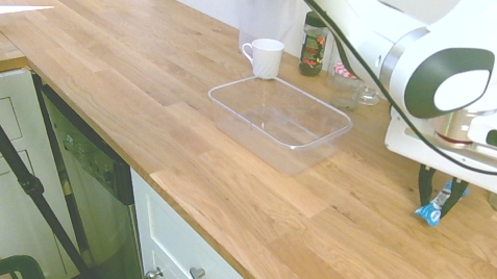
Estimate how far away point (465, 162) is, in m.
0.562
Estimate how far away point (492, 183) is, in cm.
55.0
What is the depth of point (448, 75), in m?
0.411
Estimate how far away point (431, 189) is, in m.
0.643
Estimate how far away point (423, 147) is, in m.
0.595
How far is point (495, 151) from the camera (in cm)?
51.3
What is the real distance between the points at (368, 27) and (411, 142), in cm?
20.0
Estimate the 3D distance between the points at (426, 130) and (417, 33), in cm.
18.3
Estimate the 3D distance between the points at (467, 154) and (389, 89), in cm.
18.1
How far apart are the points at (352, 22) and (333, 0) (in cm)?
4.6
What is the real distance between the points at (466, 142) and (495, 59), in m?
0.135
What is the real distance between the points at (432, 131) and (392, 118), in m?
0.063
